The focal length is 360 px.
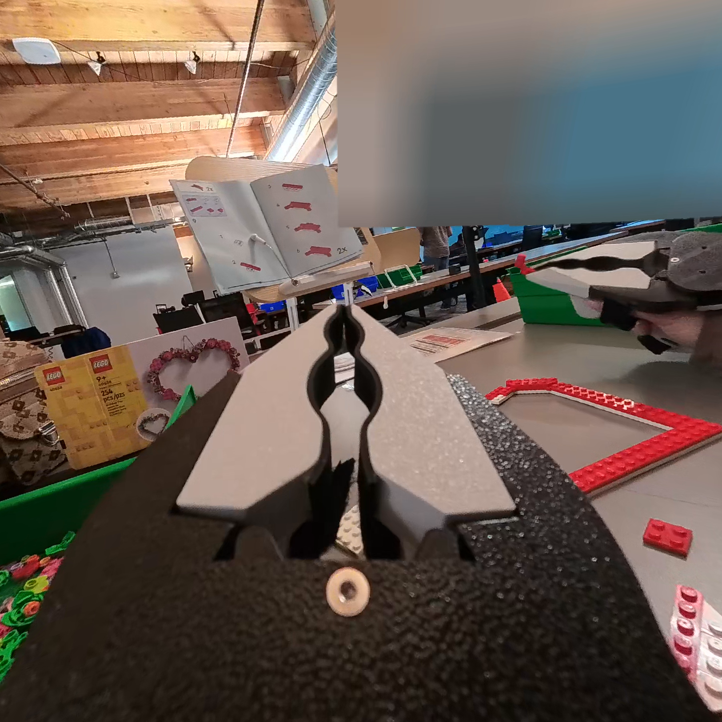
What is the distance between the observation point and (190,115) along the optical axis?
3.820 meters

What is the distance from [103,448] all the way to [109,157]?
582.7 centimetres

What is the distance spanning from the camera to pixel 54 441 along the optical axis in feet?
1.533

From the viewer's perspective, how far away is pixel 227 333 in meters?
0.492

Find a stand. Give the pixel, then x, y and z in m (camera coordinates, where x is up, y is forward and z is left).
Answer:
[324, 277], at (0.135, 0.558, 0.061)

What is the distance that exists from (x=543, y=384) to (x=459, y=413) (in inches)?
12.83

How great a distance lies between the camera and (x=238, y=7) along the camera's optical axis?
2.834 m

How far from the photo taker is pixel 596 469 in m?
0.240

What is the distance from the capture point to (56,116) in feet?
10.935

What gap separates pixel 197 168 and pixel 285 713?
1.922 feet

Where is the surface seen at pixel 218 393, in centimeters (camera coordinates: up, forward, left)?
(-0.8, 8.8, 3.6)

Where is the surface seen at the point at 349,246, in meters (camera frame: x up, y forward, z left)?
(0.185, 0.561, 0.021)

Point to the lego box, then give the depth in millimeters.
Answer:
[102,397], 439 millimeters

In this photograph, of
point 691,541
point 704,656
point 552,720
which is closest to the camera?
point 552,720

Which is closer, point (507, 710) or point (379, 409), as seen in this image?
point (507, 710)

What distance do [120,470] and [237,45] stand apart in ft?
13.077

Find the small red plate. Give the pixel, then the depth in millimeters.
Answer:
(667, 537), 188 millimeters

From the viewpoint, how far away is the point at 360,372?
10.5cm

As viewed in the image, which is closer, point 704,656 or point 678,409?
point 704,656

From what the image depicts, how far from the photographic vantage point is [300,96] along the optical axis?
3.375 m
